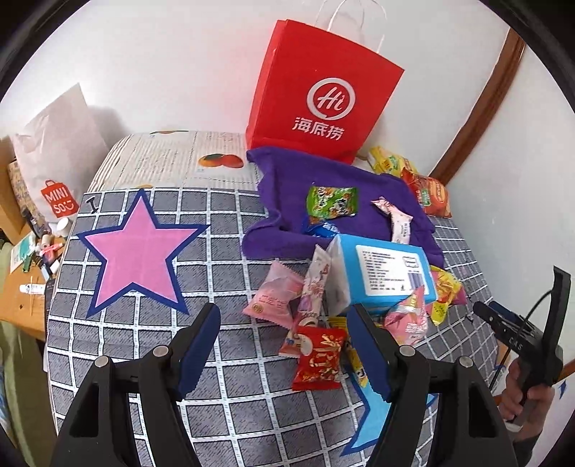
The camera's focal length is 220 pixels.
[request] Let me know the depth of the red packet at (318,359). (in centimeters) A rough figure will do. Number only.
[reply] 19
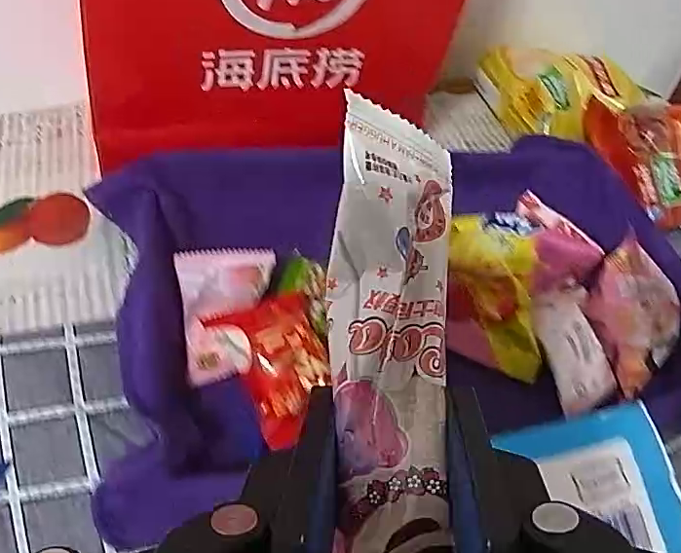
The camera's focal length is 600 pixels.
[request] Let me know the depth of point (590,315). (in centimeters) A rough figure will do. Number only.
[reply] 33
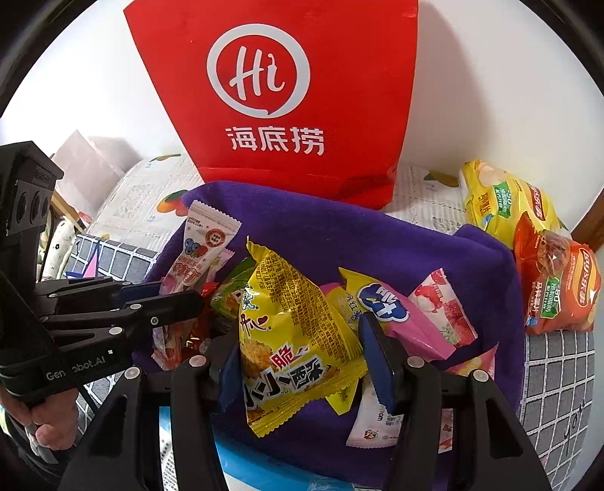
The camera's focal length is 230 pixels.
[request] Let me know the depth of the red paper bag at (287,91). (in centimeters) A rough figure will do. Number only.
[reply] 14
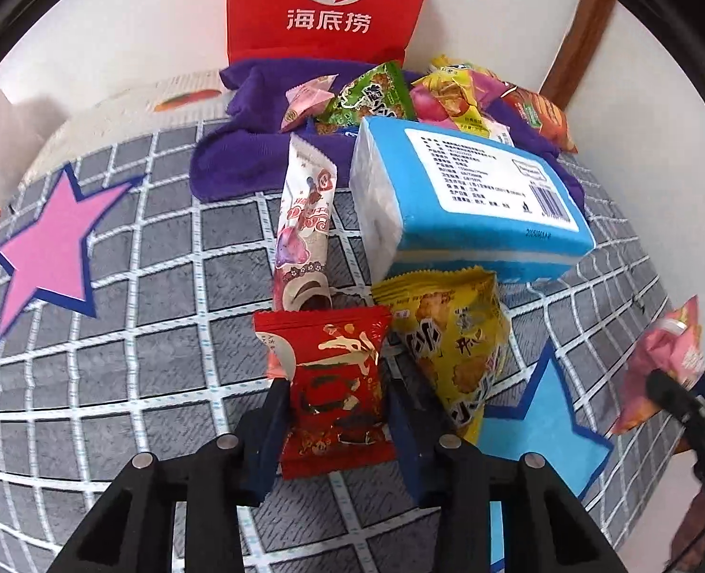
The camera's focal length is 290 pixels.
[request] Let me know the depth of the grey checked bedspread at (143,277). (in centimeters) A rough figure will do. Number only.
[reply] 13
